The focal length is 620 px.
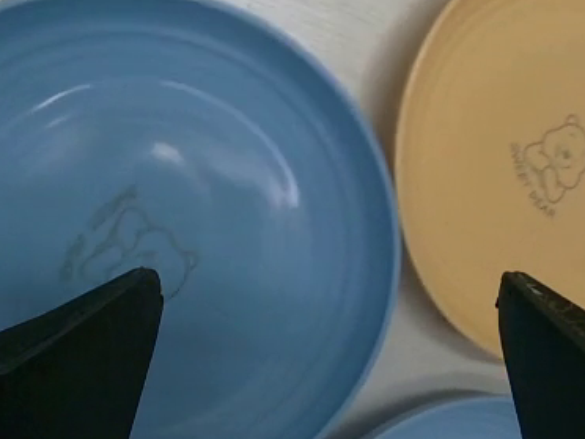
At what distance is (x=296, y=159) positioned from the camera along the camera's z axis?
0.823 feet

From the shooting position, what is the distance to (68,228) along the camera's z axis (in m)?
0.238

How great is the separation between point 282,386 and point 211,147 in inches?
4.07

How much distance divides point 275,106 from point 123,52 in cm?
5.9

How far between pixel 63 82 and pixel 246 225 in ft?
0.280

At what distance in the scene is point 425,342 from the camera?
28.8 cm

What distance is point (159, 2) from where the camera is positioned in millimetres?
216

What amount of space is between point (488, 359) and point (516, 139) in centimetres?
10.9

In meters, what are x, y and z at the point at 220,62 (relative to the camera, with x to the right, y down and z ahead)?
(-0.027, -0.059, 0.235)

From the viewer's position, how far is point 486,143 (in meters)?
0.277

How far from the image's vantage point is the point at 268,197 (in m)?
0.253

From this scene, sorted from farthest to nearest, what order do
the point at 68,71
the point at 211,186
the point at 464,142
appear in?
the point at 464,142 → the point at 211,186 → the point at 68,71

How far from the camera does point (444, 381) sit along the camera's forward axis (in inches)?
11.57

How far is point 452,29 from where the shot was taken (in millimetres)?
259

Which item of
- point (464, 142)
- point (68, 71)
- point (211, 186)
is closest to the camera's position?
point (68, 71)

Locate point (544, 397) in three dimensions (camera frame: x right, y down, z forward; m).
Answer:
(0.046, 0.032, 0.109)

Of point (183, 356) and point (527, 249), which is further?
point (527, 249)

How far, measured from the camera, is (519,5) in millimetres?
269

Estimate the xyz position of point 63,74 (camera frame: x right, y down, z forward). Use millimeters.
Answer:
(-81, -52, 226)

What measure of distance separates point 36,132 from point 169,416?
120 millimetres

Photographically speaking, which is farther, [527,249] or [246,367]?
[527,249]

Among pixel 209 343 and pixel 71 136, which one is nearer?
pixel 71 136

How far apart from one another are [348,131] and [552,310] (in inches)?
5.68
